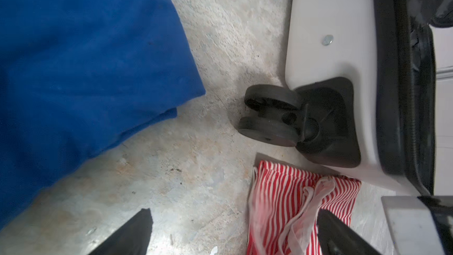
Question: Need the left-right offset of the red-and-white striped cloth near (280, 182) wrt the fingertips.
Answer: 5.7 cm right

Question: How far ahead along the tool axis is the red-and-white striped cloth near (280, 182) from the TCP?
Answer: 9.5 cm

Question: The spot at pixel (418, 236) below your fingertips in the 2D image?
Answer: yes

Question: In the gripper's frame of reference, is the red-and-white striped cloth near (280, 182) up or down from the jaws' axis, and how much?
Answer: 7.4 cm down

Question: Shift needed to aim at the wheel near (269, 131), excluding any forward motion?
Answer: 3.1 cm right / 1.1 cm up

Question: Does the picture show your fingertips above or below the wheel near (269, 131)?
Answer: below

